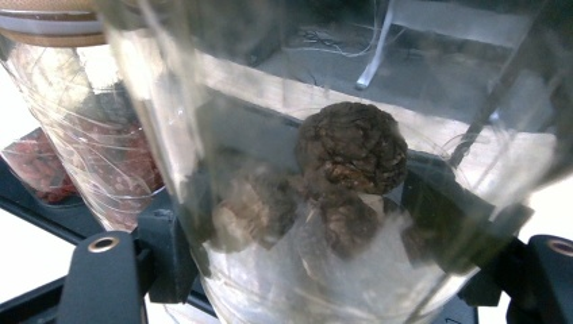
Could you estimate how much farther the spot at pixel (53, 77) is from the camera than the spot at pixel (175, 242), in centimeters? 4.1
What's the spatial distance between the spot at pixel (175, 242) and the spot at pixel (529, 286), in centimeters? 7.7
Give me the range from the camera to the spot at pixel (46, 15). Answer in centimeters. 9.9
